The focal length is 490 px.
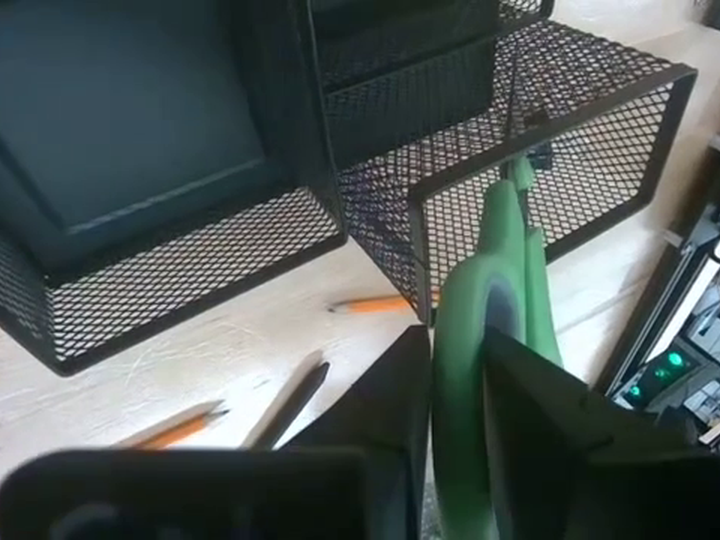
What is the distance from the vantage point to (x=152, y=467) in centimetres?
3.5

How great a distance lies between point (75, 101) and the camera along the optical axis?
0.15 m

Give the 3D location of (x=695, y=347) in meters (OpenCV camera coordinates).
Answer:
(2.504, 0.577, 3.429)

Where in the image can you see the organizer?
[143,285]

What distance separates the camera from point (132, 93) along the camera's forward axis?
0.16 m

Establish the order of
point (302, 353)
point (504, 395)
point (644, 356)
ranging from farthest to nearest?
1. point (644, 356)
2. point (302, 353)
3. point (504, 395)

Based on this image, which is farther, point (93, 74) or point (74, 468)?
point (93, 74)

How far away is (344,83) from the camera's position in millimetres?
194

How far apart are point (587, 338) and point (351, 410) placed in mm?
547

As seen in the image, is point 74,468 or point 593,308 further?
point 593,308

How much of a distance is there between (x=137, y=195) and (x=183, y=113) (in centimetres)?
3.5

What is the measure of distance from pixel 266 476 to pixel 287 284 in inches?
8.69

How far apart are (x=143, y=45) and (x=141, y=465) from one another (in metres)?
0.15

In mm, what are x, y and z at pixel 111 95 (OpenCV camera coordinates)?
(-77, -55, 157)

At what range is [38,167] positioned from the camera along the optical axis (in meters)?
0.16

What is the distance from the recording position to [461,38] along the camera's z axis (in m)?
0.21

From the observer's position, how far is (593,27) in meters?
0.25

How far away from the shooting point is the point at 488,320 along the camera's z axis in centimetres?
10.0

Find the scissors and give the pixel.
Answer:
(495, 300)
